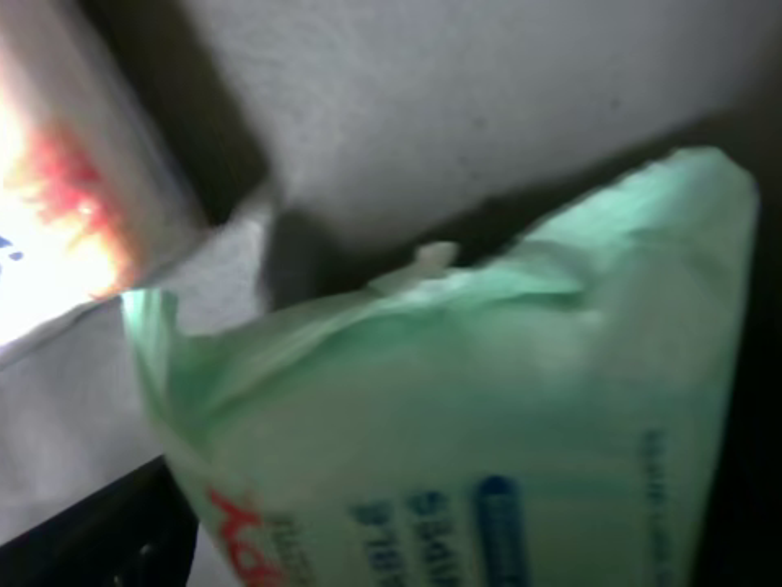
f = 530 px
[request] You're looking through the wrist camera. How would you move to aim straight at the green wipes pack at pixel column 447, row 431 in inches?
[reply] 0.1 right, 1.4 up
